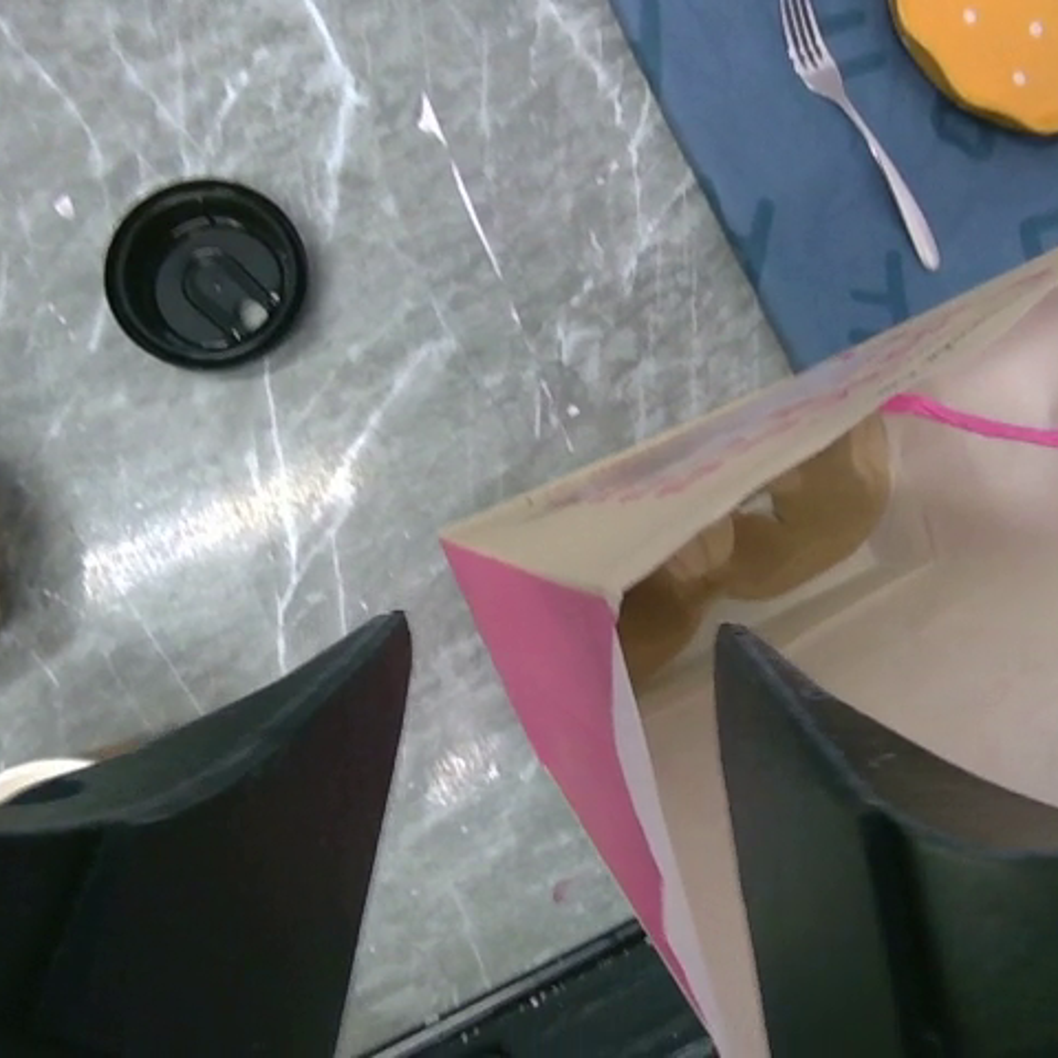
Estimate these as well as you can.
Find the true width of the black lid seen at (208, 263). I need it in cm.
Maybe 9 centimeters.

